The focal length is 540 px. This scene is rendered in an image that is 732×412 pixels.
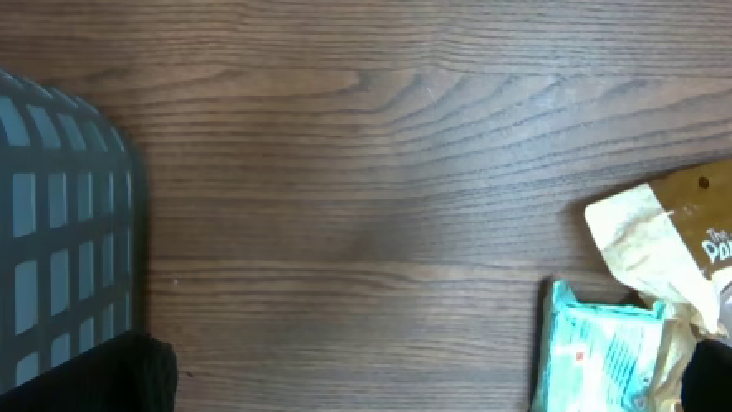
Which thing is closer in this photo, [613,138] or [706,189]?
[706,189]

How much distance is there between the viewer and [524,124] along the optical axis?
0.337 metres

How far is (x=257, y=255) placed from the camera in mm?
357

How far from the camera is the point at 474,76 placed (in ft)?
1.106

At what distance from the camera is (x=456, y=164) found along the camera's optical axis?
0.343 meters

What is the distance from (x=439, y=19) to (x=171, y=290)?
0.805ft

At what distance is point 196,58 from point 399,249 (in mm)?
178

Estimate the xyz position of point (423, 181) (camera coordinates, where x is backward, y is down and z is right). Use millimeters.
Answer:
(-345, -16, 37)

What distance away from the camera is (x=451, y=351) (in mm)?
354

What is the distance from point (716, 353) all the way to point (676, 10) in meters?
0.319

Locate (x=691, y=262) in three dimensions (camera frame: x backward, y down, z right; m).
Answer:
(-0.283, 0.032, 0.181)

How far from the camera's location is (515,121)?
13.28 inches

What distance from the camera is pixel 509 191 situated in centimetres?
34.2

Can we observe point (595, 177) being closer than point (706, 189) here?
No

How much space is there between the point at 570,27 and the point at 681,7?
75mm

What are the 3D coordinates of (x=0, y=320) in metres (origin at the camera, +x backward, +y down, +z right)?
(-0.206, 0.040, -0.128)

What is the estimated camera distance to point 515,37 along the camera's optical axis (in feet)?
1.092

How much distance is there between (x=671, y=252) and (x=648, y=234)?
16 millimetres

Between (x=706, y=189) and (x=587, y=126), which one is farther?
(x=587, y=126)

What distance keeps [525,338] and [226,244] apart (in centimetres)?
20.4

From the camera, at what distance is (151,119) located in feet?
1.164
